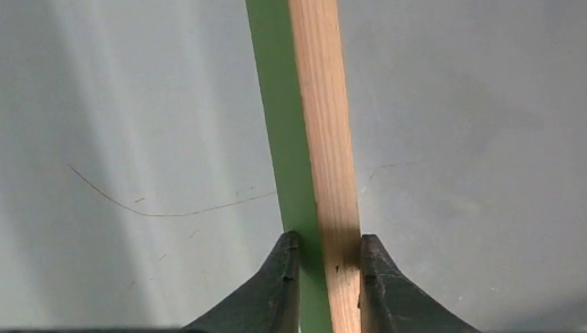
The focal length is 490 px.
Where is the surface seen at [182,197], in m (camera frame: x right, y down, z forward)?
(-0.047, 0.014, 0.214)

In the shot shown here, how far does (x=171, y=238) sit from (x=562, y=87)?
0.251m

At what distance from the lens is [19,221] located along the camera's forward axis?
19.0cm

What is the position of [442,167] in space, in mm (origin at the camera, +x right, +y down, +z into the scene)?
(85, 0, 271)

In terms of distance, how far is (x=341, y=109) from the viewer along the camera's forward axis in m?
0.121

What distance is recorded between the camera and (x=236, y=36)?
20.4 cm

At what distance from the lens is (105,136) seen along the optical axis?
0.638 feet

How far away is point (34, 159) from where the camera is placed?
0.613 feet

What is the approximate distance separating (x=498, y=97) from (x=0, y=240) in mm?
252

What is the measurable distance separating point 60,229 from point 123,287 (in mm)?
37

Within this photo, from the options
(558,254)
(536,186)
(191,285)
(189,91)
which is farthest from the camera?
(558,254)

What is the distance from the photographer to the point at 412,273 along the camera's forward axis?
0.932ft

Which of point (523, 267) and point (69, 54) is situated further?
point (523, 267)

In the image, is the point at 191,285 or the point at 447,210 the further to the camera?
the point at 447,210

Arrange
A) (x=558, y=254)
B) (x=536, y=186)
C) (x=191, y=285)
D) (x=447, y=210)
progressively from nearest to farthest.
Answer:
(x=191, y=285) < (x=447, y=210) < (x=536, y=186) < (x=558, y=254)

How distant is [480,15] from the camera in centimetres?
25.3

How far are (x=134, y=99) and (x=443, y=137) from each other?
0.161m

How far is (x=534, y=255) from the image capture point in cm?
33.1

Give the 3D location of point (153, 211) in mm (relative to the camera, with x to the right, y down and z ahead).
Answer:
(-58, 19, 210)

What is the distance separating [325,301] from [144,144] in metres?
0.108

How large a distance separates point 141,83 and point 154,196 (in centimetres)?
4.7

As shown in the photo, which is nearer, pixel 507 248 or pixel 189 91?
pixel 189 91

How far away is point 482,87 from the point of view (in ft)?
0.877
